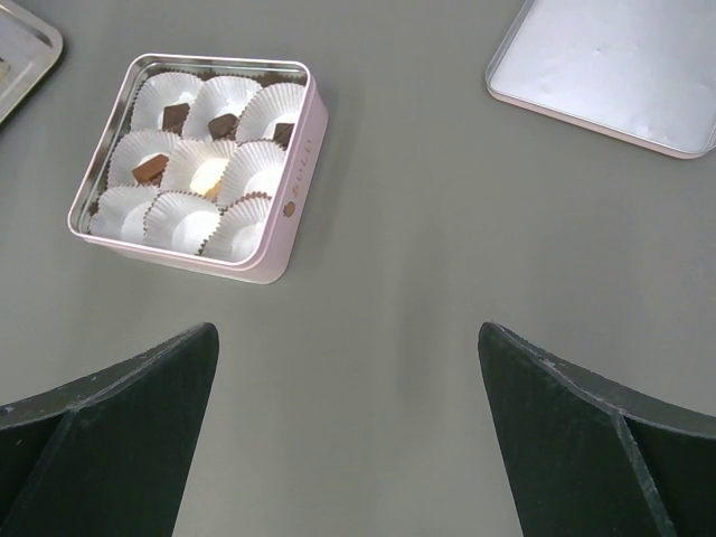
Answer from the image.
Prompt: By how much should the gripper move forward to bring its tips level with the brown chocolate @ (148, 173) in centimetres?
Response: Roughly 23.8 cm.

Prompt: Give the along-axis distance from the fingertip plane to the lid @ (622, 69). Measure in centimetres.
Response: Roughly 27.7 cm.

Prompt: how much to nudge the hand left or right for the lid @ (622, 69)
Measure in centimetres.
Response: 22.3 cm right.

